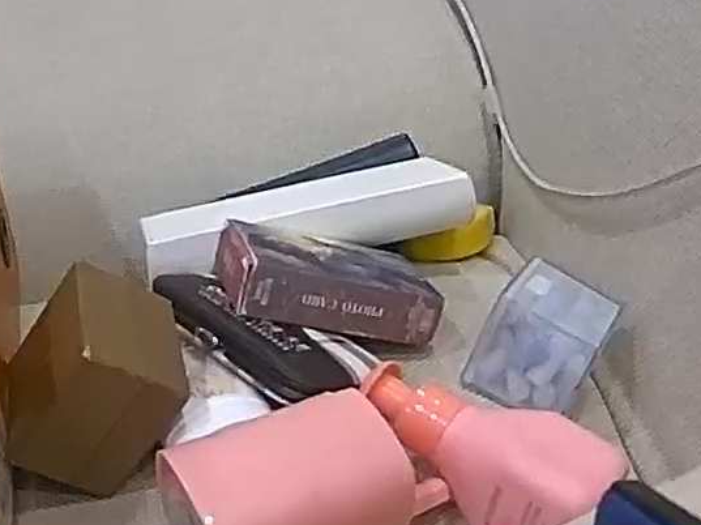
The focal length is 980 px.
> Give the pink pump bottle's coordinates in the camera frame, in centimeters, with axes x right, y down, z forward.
(7.0, 6.9, 29.7)
